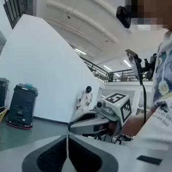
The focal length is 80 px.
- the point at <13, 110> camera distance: 1.21 m.
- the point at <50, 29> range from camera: 2.44 m.
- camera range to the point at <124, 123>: 0.21 m.
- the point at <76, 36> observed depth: 5.64 m.
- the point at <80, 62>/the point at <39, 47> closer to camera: The point at <39, 47>.
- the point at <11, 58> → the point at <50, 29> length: 1.77 m.
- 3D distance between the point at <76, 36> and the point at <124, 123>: 6.74 m.
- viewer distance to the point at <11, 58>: 1.73 m.
